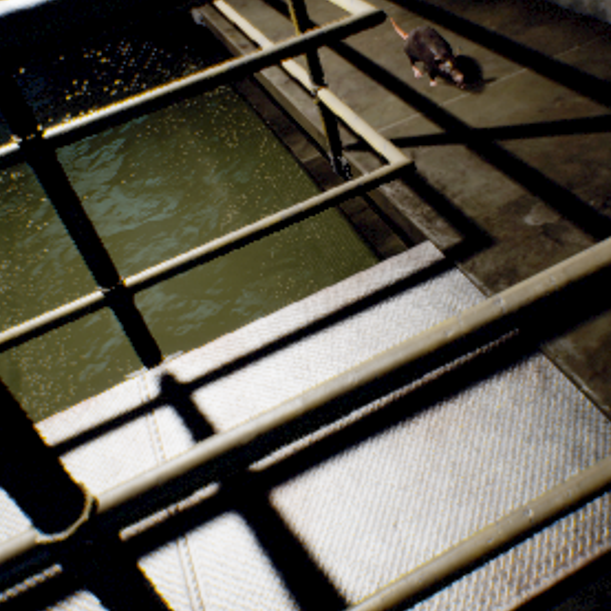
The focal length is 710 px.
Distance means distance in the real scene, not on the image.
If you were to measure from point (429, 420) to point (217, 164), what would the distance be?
3.67 metres

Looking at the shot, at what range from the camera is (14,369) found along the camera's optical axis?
3768 millimetres

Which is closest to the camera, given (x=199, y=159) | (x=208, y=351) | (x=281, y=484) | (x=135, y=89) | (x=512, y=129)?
(x=281, y=484)

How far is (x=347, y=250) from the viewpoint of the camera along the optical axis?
366 centimetres

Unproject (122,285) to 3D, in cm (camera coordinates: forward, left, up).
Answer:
(191, 48, 7)

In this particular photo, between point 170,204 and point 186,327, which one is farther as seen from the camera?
point 170,204

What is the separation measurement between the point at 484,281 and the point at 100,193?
3.81 m

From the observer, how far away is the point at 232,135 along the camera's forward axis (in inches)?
205

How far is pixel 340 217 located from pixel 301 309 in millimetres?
1773

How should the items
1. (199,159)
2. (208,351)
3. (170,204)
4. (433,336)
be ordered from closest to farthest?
(433,336), (208,351), (170,204), (199,159)

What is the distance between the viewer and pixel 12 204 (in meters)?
5.36

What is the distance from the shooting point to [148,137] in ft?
18.5

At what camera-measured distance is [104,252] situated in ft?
6.08

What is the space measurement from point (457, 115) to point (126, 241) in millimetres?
2558

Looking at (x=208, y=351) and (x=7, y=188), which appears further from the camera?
(x=7, y=188)

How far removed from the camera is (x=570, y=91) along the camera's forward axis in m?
2.60

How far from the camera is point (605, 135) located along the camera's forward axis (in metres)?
2.32

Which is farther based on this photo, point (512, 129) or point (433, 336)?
point (512, 129)

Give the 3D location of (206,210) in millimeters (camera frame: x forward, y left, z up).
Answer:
(4577, 631, 639)

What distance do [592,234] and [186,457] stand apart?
1557 mm

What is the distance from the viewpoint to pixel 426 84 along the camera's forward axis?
9.66 ft

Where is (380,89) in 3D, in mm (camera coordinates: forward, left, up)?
(3025, -337, 972)

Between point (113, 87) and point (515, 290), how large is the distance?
656cm
